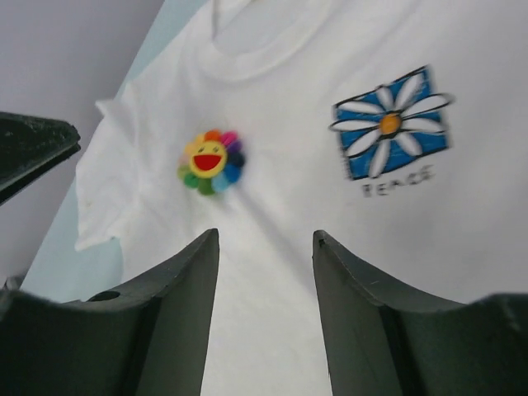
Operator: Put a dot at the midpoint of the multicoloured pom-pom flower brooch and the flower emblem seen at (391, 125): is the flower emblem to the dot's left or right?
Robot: right
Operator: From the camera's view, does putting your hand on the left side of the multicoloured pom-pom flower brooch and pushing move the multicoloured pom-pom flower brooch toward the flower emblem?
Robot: yes
